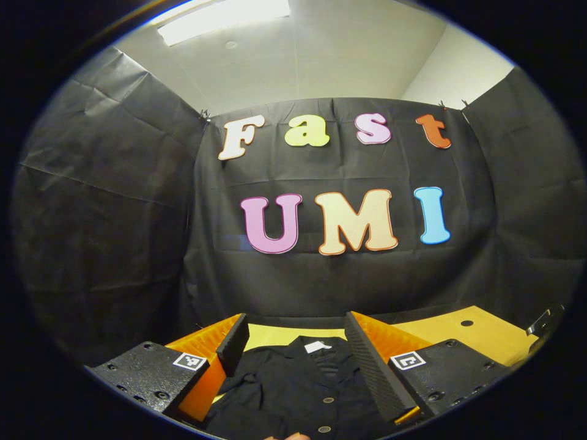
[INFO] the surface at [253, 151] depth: 93.9 centimetres
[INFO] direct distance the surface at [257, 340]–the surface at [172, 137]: 109.0 centimetres
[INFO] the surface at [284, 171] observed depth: 86.9 centimetres
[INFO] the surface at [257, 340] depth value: 52.4 centimetres
